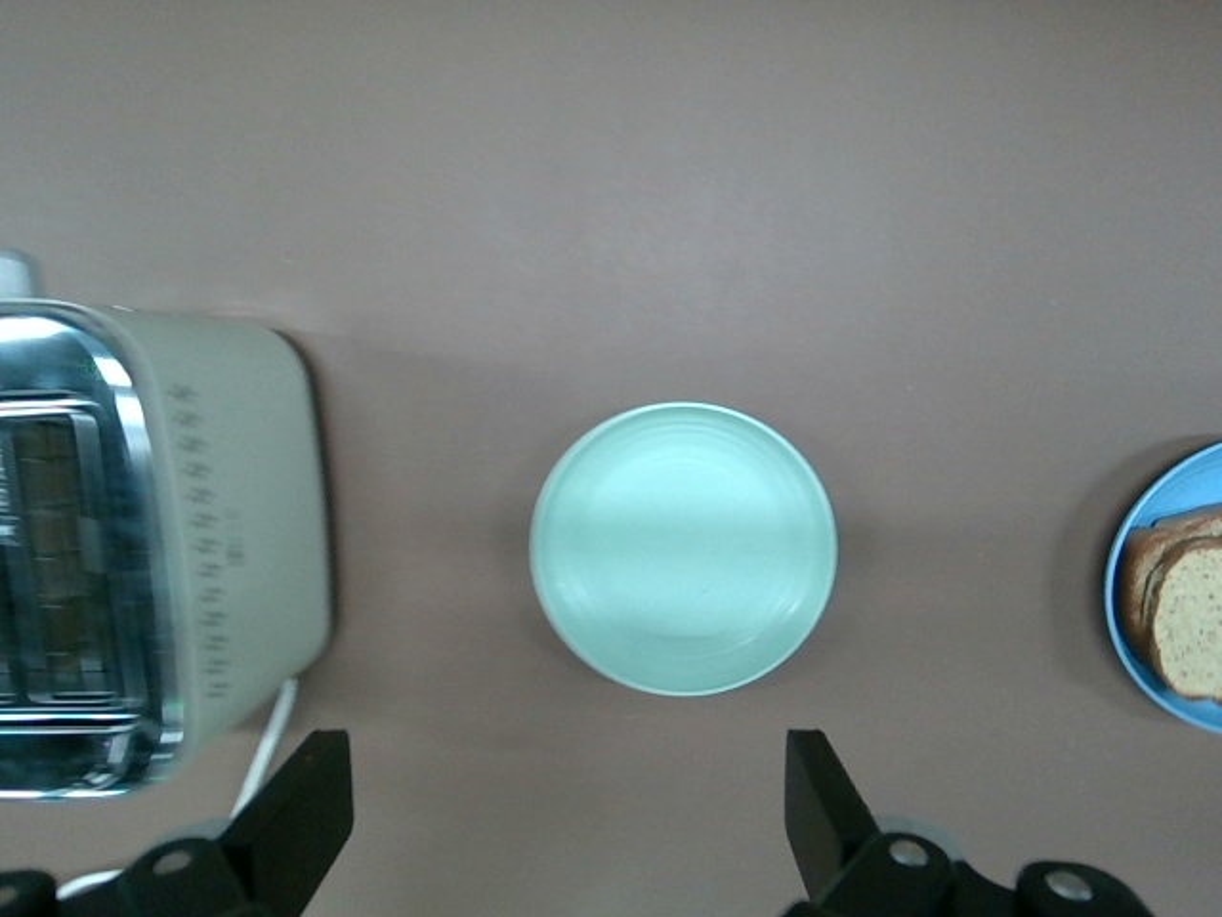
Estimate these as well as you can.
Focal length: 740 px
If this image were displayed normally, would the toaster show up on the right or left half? left
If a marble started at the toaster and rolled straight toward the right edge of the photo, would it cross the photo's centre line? yes
